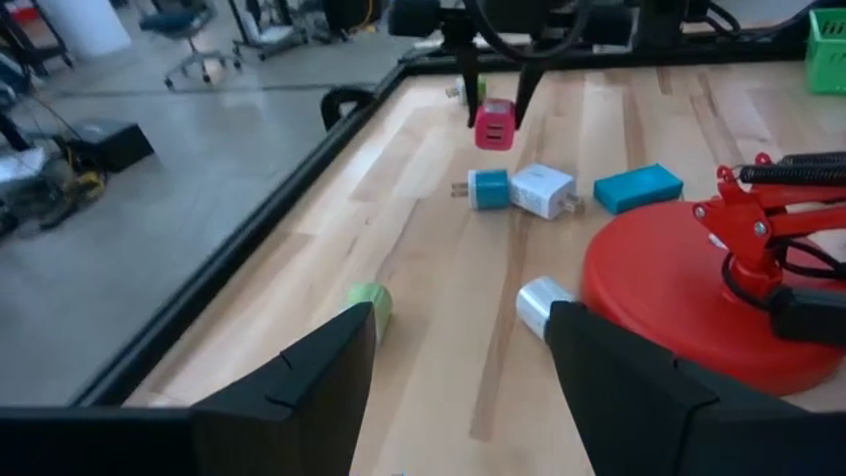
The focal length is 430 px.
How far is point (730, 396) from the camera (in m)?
0.061
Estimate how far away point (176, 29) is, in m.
3.257
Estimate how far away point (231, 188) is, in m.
2.226
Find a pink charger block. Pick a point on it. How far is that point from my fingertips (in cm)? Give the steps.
Where the fingertips would meet: at (466, 316), depth: about 11.0 cm
Pink charger block: at (497, 111), depth: about 35.4 cm
Ahead = object depth - fingertip depth = 35.4 - 11.0 = 24.4 cm
Right of the fingertips: about 4.9 cm
Down from the fingertips: about -12.7 cm
Distance = sqrt(ahead^2 + right^2 + down^2) = sqrt(24.4^2 + 4.9^2 + (-12.7)^2) = 27.9 cm
